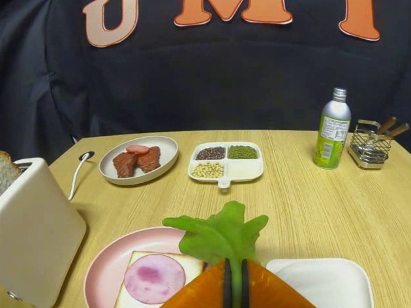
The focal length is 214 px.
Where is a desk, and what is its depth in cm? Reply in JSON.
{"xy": [401, 226], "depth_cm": 29.9}
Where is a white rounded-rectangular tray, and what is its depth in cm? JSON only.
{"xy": [336, 285], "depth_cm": 22.0}
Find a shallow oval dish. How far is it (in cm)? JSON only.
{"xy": [159, 148], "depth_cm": 55.5}
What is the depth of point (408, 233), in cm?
28.1
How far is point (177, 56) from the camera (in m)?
0.598
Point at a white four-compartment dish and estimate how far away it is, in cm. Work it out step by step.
Position in the image: (245, 171)
Edges: (189, 165), (264, 165)
Size in the image = 264 - 189 = 75 px
Real size: about 16.7 cm
Depth = focal length * real size / size in the image = 214 * 16.7 / 75 = 47.7 cm
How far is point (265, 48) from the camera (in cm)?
55.9
